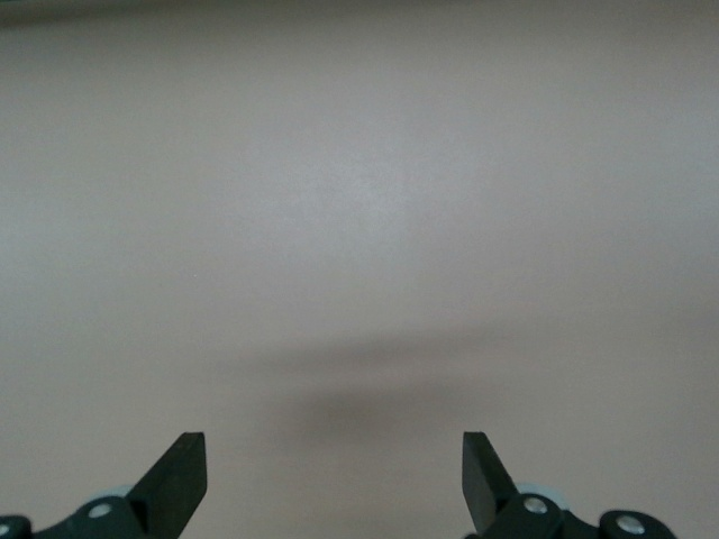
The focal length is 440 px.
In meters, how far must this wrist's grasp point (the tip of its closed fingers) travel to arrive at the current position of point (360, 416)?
0.402

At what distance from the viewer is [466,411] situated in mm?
546

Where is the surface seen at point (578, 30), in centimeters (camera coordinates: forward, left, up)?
(51.7, -25.8, 29.2)

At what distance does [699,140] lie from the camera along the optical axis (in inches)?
20.55

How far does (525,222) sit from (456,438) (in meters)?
0.282

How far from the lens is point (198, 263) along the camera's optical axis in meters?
0.541

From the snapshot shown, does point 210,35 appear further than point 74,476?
No

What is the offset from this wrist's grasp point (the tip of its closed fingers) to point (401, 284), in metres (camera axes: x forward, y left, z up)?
(0.374, -0.058, 0.050)

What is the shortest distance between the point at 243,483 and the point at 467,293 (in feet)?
1.231

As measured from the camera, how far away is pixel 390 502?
55.4 cm

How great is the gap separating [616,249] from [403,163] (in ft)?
0.924

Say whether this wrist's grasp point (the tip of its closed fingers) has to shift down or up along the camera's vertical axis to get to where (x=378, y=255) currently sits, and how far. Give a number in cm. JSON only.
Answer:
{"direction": "up", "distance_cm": 8.6}

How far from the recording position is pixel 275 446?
0.553m

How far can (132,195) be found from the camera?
53.8 centimetres

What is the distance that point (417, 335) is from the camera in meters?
0.542

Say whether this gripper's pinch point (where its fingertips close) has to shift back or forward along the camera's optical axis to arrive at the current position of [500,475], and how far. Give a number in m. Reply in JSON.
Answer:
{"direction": "back", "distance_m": 0.047}

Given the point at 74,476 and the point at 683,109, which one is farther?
the point at 74,476

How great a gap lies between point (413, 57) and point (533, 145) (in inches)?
7.04

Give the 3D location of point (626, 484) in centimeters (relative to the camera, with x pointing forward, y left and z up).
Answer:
(54.7, -33.4, -26.7)

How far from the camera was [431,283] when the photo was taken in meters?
0.538

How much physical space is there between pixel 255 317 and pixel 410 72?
354 millimetres

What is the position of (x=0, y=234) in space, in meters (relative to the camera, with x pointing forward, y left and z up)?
(0.543, 0.456, 0.051)

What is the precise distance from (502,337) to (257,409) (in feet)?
1.052

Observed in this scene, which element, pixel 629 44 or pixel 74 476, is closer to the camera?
pixel 629 44

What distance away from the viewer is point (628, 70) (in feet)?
1.703
